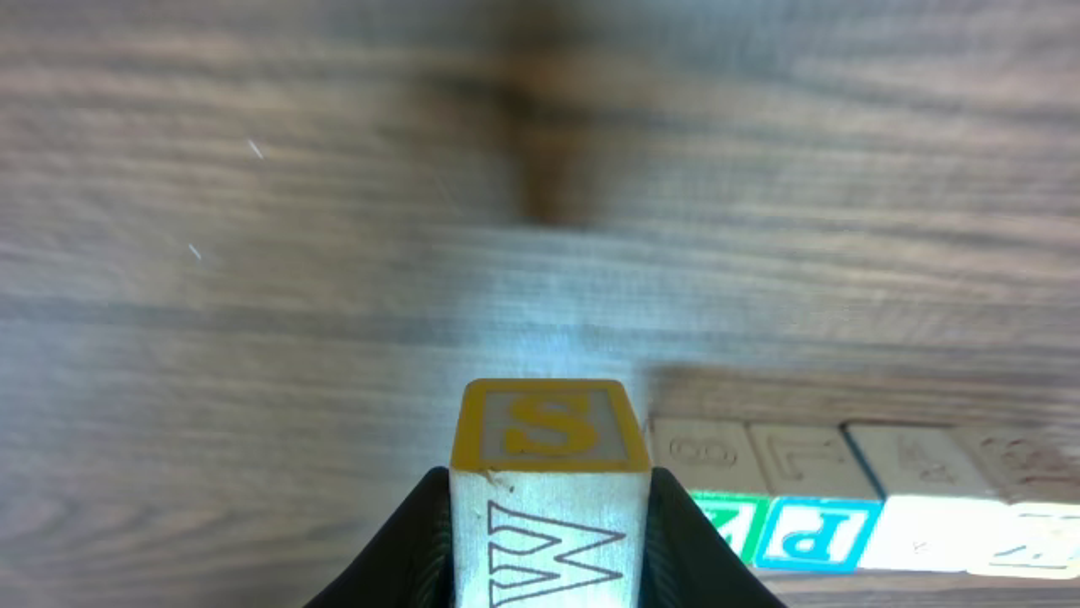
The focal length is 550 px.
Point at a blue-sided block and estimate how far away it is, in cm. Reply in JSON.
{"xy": [819, 529], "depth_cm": 15.0}
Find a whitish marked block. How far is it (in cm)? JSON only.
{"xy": [549, 463], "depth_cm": 8.1}
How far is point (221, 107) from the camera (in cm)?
13.2
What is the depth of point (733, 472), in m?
0.153
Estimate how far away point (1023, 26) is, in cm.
11.4
